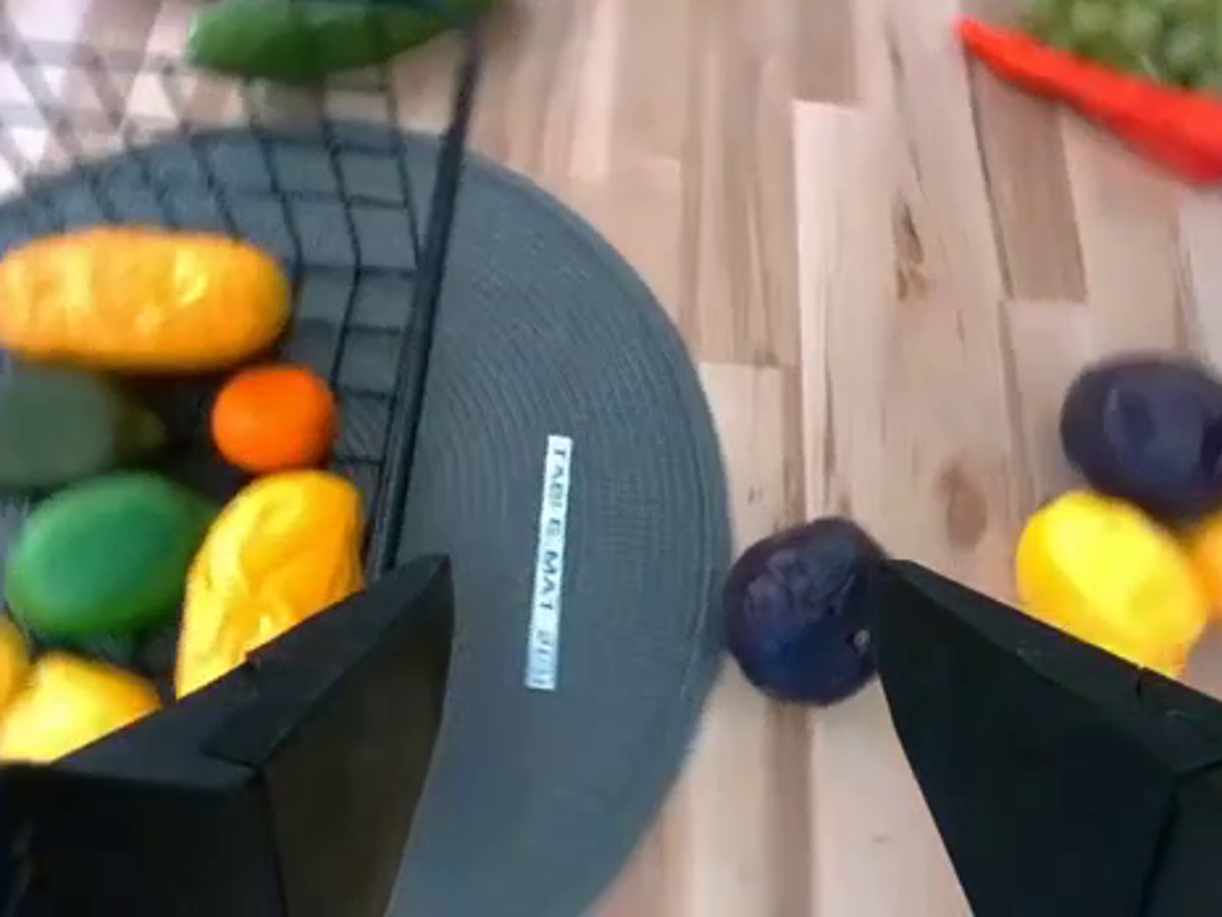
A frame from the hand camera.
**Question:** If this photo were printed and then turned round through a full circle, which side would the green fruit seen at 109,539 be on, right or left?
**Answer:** Left.

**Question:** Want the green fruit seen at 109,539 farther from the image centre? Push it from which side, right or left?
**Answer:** Right.

